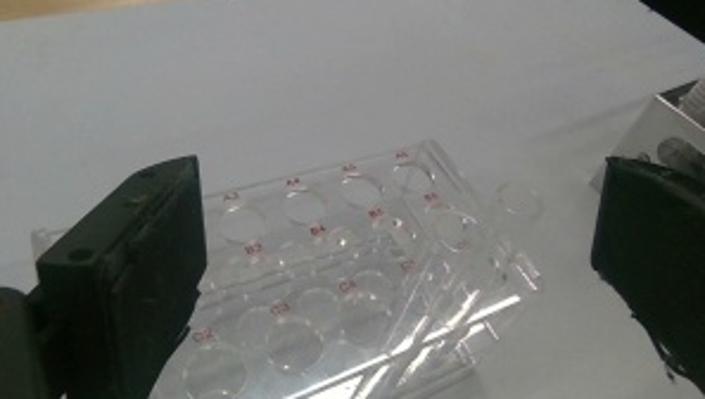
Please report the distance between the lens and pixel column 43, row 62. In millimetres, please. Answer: 315 mm
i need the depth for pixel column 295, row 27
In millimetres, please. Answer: 388 mm
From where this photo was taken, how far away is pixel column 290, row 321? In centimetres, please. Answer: 15.9 cm
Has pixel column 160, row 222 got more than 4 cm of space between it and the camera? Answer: Yep
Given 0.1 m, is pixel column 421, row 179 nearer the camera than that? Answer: Nope
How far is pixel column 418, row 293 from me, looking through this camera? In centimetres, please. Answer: 17.4 cm
